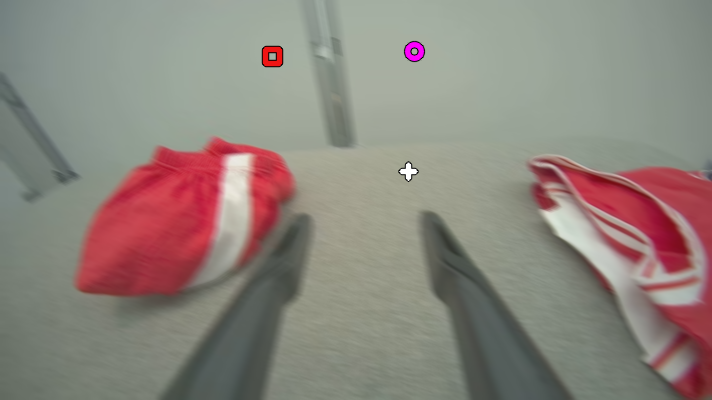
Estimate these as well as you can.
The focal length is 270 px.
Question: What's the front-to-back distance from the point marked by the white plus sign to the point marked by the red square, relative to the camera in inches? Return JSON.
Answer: {"answer_in": 12.2}

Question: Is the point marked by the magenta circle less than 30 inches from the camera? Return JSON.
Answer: {"answer": true}

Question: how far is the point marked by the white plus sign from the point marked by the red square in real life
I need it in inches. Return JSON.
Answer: {"answer_in": 20.4}

